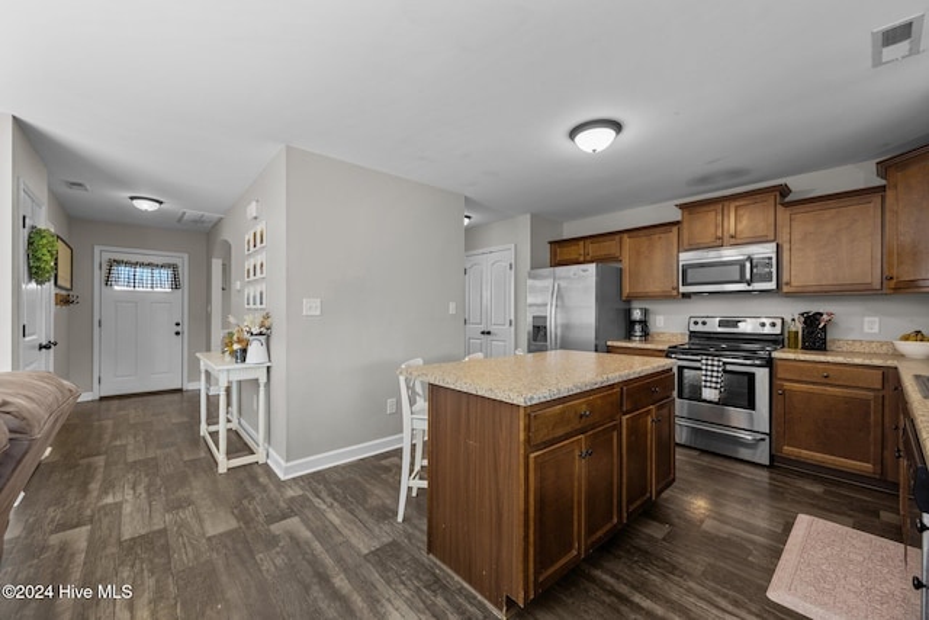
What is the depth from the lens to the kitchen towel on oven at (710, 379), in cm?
327.5
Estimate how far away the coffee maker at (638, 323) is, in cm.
444.1
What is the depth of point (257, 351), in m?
3.108
